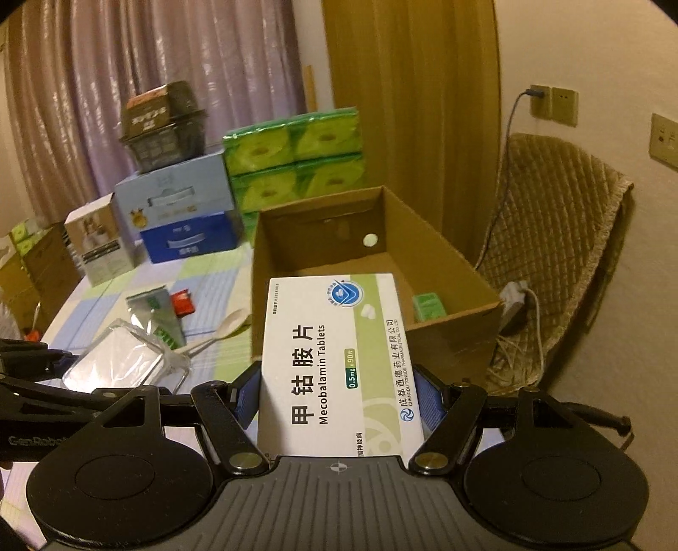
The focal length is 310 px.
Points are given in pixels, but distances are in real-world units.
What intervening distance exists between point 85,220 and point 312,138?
0.546 m

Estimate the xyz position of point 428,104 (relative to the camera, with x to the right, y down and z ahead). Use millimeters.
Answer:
(245, -510, 725)

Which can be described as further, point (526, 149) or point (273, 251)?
point (526, 149)

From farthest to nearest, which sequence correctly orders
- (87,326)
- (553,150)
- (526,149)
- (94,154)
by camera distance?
(94,154)
(526,149)
(553,150)
(87,326)

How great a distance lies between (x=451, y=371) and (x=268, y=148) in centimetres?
49.8

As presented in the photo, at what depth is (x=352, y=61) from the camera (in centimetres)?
63.3

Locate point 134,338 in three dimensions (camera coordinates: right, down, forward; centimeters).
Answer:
(-12.9, 2.8, 17.2)

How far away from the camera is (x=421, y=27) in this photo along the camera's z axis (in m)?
0.589

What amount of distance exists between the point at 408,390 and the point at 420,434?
0.76 inches

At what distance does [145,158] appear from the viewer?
540mm

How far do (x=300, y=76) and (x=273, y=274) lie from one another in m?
1.271

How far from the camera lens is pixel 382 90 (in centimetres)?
69.0

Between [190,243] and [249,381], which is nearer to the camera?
[249,381]

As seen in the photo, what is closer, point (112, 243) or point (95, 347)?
point (95, 347)

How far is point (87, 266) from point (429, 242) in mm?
757

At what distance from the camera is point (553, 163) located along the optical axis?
0.567 m

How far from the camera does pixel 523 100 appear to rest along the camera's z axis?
640mm

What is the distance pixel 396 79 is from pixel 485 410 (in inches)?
33.13

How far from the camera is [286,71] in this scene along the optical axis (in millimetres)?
1232

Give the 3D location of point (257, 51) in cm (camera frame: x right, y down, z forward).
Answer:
(-38.5, -115.9, 115.9)

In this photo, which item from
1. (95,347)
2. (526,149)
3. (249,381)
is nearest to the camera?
(249,381)

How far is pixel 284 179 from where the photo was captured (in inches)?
23.02

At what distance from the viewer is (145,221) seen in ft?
2.001
